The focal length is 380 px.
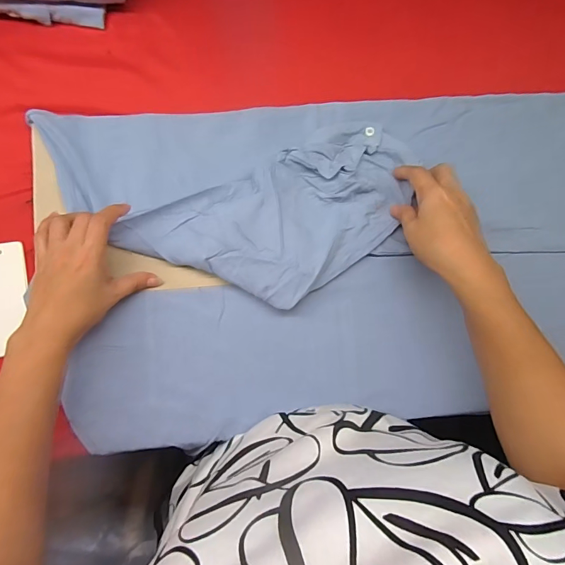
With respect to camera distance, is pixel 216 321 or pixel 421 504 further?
pixel 216 321

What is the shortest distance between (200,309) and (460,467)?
27.9 centimetres

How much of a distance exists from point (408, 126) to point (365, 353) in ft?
0.89

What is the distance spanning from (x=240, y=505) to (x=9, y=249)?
1.206 feet

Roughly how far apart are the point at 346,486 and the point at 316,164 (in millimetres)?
310

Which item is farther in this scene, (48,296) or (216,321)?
(216,321)

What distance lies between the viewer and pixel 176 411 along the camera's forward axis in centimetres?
39.5

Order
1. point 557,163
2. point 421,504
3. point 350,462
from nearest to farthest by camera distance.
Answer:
point 421,504 → point 350,462 → point 557,163

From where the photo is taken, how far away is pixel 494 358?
356 mm

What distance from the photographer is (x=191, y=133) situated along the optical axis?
43.8 cm

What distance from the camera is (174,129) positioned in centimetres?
43.5

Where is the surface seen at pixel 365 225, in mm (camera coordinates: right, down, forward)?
(89, -62, 426)

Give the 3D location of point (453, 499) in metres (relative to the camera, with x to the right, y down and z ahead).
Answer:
(0.090, 0.116, 0.209)

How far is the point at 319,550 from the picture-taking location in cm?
19.7

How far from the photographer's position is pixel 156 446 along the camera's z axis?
0.39 metres

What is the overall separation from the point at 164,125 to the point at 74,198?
13.1 centimetres

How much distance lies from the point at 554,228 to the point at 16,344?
0.58 meters

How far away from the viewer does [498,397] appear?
0.35 meters

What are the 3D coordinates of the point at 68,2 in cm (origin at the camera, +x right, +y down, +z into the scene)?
(-24.6, -31.8, 42.5)

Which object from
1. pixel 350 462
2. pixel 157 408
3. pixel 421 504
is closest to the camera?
pixel 421 504

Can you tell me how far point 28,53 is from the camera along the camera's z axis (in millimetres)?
439

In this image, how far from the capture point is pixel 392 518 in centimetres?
20.6
